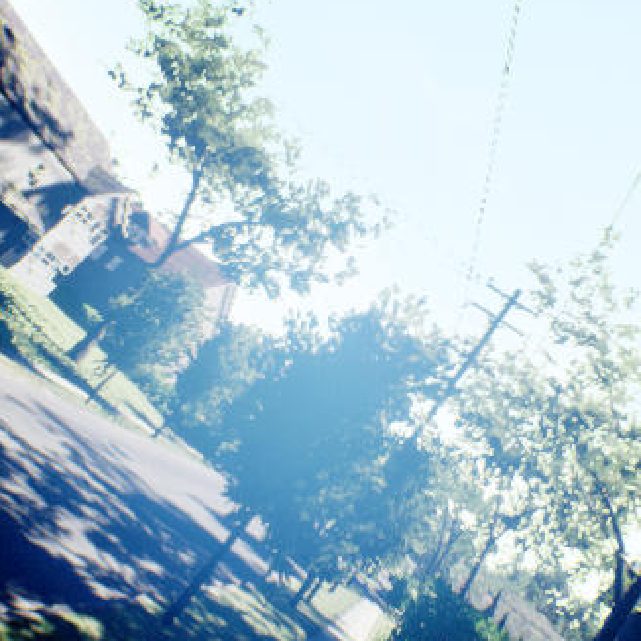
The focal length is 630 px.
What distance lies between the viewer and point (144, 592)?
36.0 feet

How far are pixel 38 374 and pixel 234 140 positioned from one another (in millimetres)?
15431

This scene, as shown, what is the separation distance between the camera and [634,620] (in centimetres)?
2754

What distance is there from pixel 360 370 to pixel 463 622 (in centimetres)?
1296

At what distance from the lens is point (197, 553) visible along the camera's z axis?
53.7 feet

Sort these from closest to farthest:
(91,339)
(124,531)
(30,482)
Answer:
(30,482)
(124,531)
(91,339)

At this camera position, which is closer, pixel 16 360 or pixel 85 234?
pixel 16 360

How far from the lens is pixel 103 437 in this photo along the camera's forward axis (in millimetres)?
21483

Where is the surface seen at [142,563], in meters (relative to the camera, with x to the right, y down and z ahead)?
(-3.24, 4.48, 12.34)

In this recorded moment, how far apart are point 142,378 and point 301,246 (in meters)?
16.3

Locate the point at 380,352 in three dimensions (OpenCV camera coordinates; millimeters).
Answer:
(1104, 546, 11055)

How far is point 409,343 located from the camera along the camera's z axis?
10974 millimetres

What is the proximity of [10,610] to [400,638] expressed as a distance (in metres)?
15.1

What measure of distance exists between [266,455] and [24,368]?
15752mm

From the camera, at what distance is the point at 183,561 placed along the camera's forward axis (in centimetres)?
1470

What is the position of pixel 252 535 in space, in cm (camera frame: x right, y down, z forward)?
(-260, 867, 2645)

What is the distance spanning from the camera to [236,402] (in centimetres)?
3868

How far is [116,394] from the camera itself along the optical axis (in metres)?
35.7

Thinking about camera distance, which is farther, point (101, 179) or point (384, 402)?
point (101, 179)

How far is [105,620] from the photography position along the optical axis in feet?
28.0

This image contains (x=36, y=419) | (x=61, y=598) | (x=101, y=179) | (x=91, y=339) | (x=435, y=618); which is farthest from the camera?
(x=101, y=179)

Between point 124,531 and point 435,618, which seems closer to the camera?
point 124,531

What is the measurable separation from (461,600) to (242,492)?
495 inches
